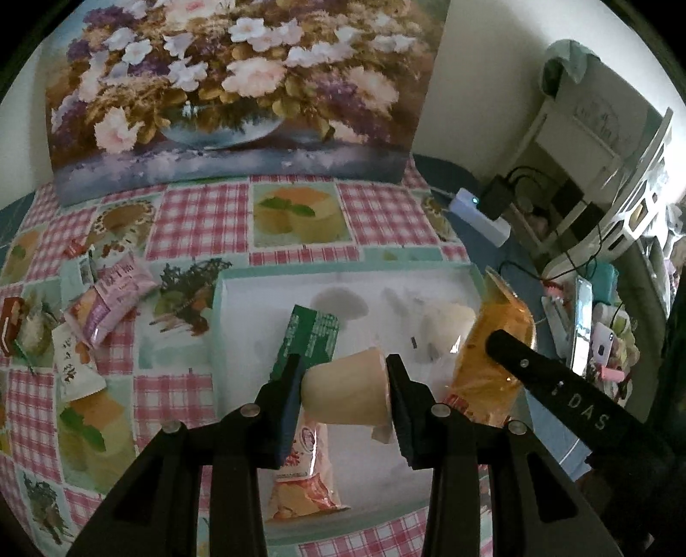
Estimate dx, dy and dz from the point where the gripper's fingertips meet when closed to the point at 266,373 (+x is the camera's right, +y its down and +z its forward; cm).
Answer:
(-6.3, 3.2, 7.8)

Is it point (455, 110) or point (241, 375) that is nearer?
point (241, 375)

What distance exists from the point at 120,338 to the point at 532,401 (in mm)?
475

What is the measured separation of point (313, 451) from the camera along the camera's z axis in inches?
6.21

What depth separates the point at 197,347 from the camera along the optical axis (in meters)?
0.206

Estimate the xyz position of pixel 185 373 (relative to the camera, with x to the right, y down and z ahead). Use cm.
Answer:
(-13.6, 6.9, 19.1)

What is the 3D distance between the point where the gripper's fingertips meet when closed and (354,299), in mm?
139

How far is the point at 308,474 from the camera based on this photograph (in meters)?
0.146

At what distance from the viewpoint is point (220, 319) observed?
214mm

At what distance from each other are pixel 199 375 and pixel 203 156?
0.278m

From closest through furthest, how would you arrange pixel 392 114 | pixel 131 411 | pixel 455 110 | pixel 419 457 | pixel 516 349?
pixel 419 457, pixel 516 349, pixel 131 411, pixel 392 114, pixel 455 110

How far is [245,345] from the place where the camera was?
0.709 feet

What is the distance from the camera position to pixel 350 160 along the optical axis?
350 millimetres

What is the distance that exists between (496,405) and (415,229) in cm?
26.5

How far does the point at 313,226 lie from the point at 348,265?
0.081m

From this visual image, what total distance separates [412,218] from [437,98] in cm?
27.3

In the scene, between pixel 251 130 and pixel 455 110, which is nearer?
pixel 251 130

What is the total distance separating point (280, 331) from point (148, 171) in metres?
0.300

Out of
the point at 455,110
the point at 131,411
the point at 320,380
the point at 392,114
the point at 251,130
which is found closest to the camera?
the point at 320,380

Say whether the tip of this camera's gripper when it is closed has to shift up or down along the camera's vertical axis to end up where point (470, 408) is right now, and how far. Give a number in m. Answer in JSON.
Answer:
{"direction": "down", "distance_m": 0.043}

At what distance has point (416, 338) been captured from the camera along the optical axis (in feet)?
0.845

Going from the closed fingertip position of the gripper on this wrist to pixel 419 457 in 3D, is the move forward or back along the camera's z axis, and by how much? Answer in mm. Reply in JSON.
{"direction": "back", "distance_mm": 69}

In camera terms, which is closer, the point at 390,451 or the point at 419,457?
the point at 419,457

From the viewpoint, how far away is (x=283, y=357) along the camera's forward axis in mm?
196

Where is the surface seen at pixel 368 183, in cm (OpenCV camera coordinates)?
(4.1, -17.0, 37.8)

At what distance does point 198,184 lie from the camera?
301 millimetres

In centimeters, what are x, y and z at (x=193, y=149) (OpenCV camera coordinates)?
(-19.9, -19.3, 27.2)
